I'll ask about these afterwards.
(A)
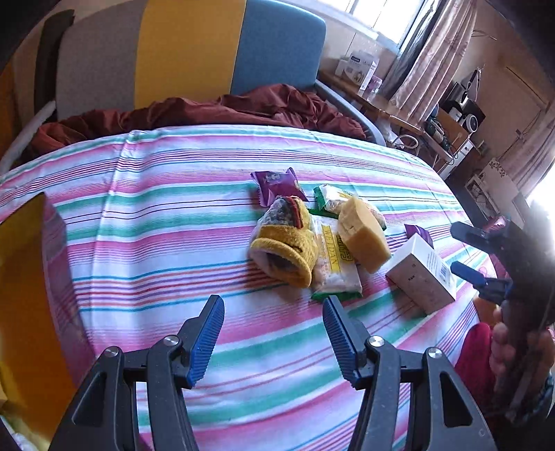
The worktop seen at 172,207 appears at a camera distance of 21.0 centimeters.
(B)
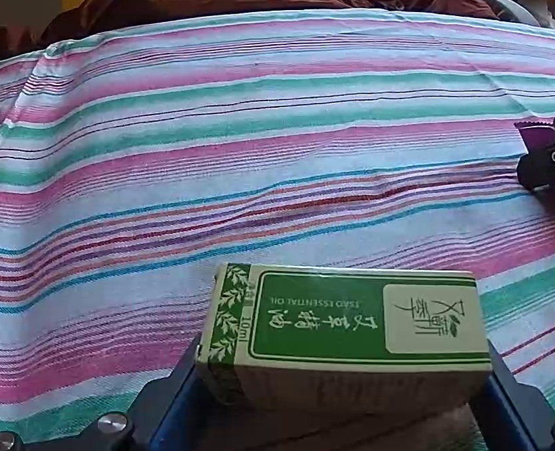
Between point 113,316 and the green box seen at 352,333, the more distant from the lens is point 113,316.
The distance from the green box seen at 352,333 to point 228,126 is 15.1 centimeters.
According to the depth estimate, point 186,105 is 22.9 centimeters from the camera.
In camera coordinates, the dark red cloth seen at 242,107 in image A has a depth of 43.8 centimeters.
